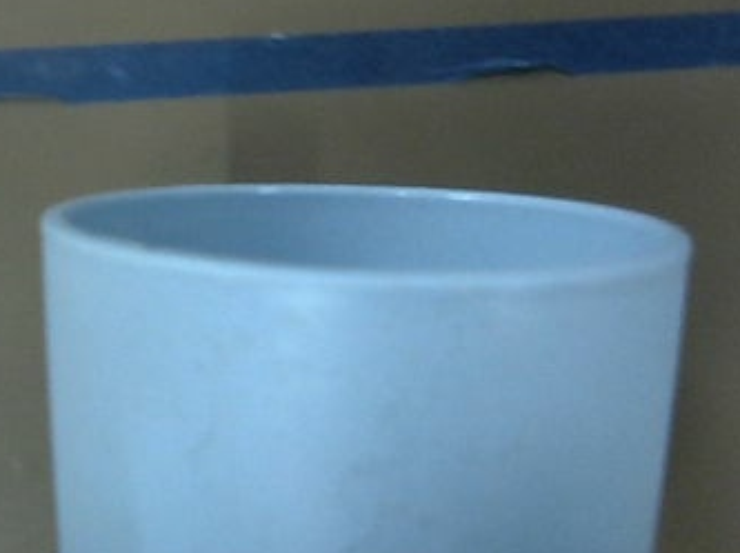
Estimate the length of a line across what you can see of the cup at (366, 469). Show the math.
Real size ≈ 9.6 cm
Edges: (54, 469), (663, 469)
Size in pixels = 663 - 54 = 609 px
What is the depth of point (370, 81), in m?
0.184
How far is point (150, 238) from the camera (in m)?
0.171
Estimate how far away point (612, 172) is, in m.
0.188
